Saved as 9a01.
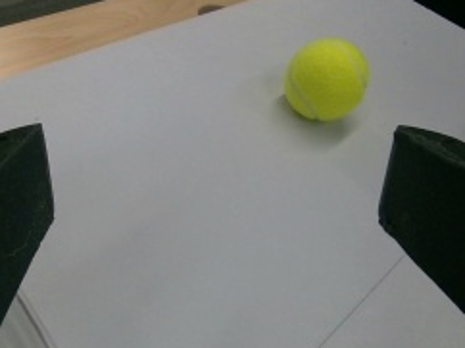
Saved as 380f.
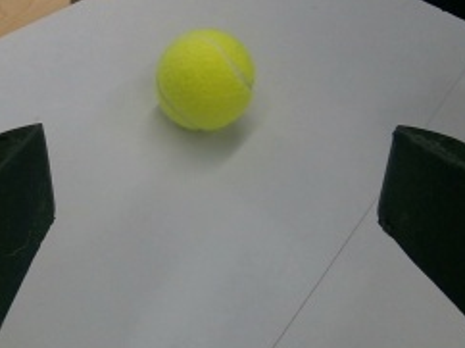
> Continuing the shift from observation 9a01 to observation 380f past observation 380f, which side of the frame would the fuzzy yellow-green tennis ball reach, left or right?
left
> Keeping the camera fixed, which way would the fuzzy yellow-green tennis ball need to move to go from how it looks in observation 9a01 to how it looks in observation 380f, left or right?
left
